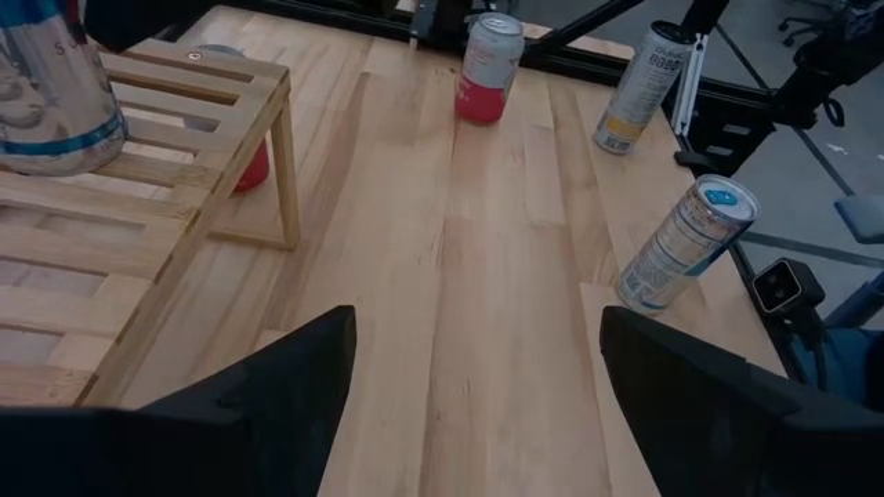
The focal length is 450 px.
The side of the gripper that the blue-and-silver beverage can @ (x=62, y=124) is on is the left.
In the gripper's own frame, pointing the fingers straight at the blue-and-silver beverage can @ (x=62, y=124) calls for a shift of 0.18 m to the left and 0.04 m up.
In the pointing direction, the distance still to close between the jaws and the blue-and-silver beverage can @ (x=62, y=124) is 0.10 m.
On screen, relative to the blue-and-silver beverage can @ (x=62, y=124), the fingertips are lower.
